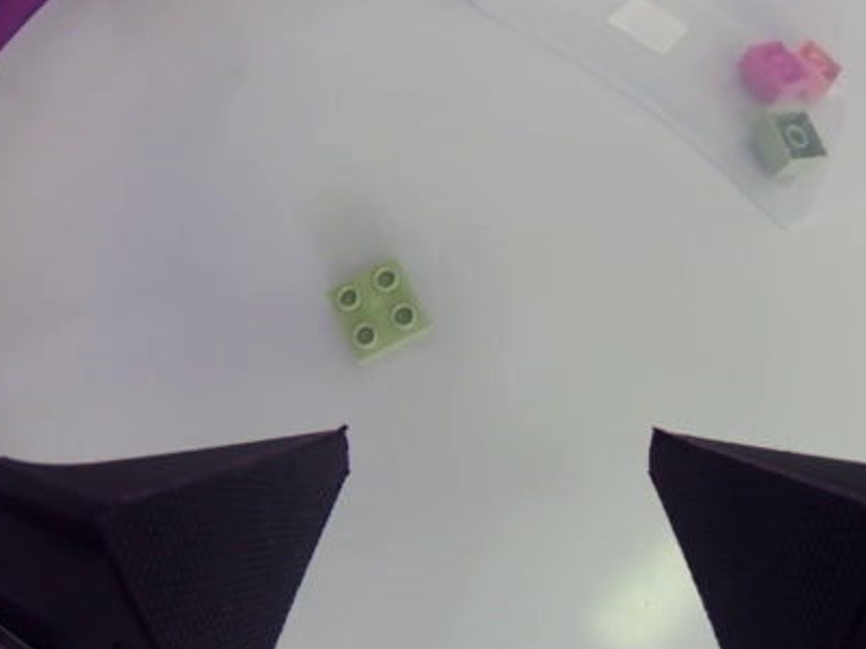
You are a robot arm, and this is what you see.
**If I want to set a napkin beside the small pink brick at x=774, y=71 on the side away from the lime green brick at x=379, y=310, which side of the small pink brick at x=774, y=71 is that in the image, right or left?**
right

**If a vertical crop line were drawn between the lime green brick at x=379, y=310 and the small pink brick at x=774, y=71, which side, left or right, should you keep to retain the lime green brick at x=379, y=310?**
left

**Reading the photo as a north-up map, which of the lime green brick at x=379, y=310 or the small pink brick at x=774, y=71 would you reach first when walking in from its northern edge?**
the small pink brick

